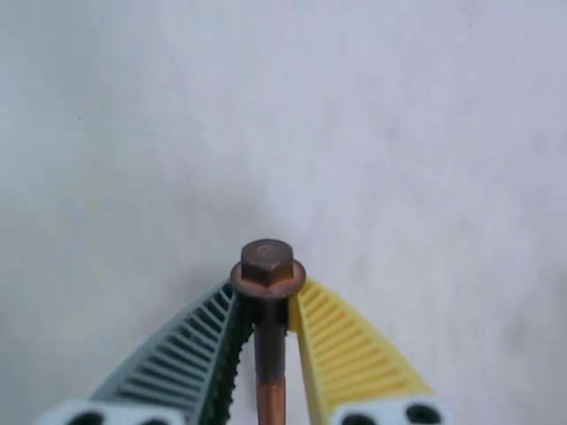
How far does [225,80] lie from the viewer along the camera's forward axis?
0.532ft

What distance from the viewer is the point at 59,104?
167mm

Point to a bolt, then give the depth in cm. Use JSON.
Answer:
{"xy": [267, 263], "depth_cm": 11.0}

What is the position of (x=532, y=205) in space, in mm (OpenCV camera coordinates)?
(92, -3, 149)

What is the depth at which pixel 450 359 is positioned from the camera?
0.483 feet

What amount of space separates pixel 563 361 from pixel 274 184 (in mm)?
124

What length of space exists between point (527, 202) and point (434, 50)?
68 millimetres

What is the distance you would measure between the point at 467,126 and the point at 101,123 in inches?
5.73

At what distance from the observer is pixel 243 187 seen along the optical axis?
0.520 ft

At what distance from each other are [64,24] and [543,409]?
0.242 m

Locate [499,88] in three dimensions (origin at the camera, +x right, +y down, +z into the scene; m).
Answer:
(0.082, -0.048, 0.153)

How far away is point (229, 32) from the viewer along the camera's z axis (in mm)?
163

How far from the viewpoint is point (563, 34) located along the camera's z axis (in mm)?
152

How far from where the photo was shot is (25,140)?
16.7 cm

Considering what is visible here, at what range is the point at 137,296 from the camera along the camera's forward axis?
15.8cm
